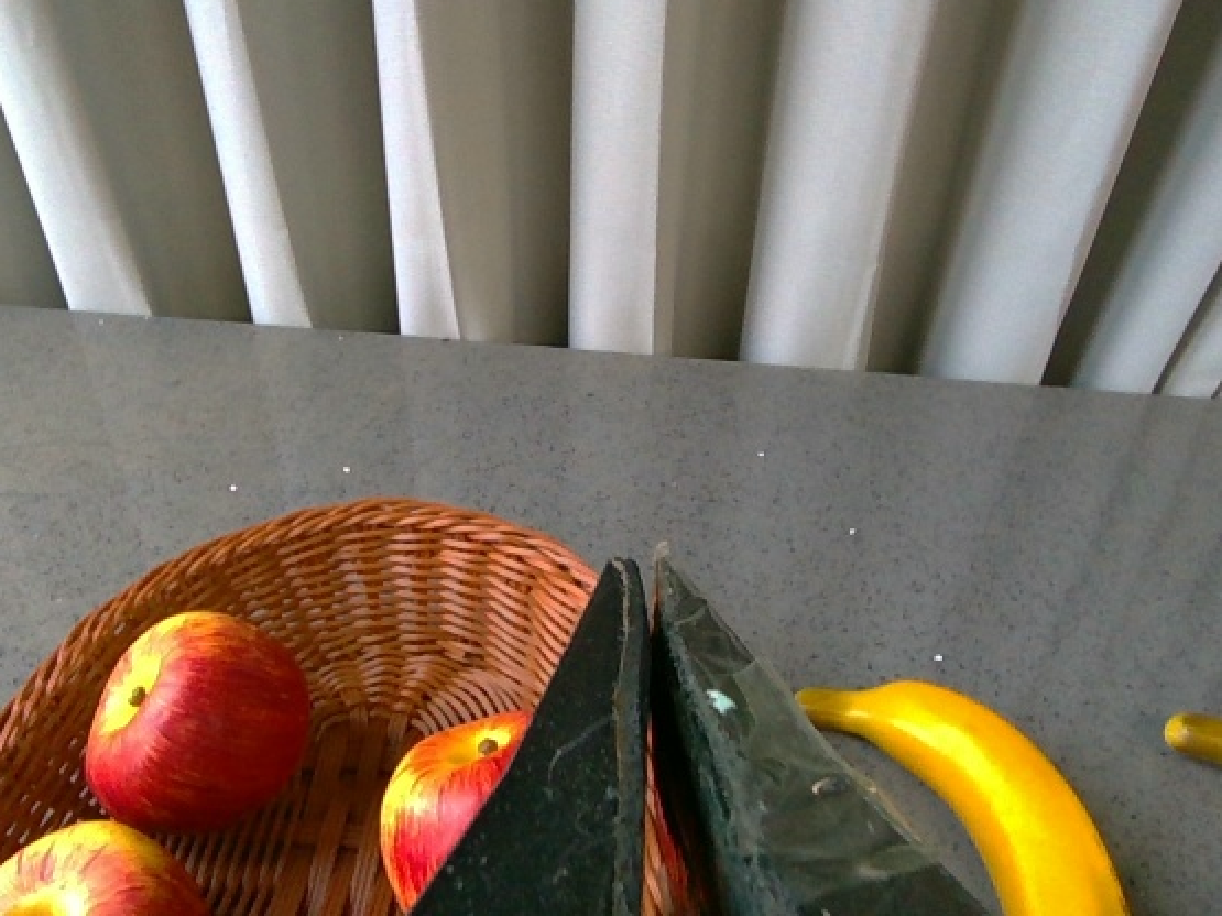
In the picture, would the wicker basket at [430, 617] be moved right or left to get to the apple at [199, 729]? left
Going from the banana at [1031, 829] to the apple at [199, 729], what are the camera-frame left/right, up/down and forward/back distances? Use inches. 11.3 left, 1.8 up, 0.9 back
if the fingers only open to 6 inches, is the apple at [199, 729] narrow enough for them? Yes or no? Yes
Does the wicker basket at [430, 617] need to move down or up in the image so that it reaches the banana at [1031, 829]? down
